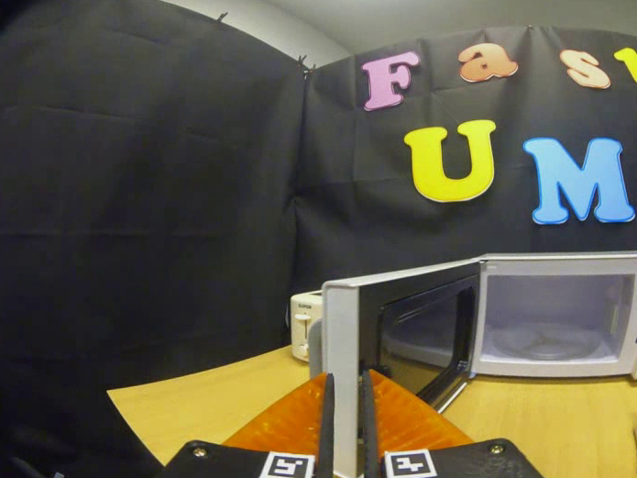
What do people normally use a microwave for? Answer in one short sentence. It is normally used for heating or cooking food.
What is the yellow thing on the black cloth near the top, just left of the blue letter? It is a yellow cut-out of the letter U.
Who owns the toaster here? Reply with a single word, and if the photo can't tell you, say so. Unknown
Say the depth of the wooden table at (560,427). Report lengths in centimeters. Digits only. 20.3
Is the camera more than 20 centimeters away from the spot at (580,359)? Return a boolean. True
